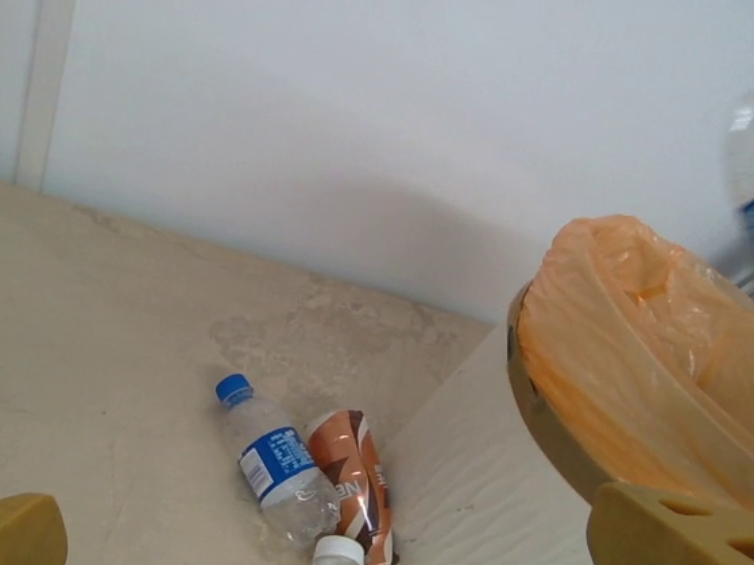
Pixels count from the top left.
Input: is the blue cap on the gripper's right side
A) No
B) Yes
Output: A
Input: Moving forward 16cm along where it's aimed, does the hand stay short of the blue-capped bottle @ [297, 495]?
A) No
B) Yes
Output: B
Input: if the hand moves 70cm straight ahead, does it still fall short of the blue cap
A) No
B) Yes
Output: A
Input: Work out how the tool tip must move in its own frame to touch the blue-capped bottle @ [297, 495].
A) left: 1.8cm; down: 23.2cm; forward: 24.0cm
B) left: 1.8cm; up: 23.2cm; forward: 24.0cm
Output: A
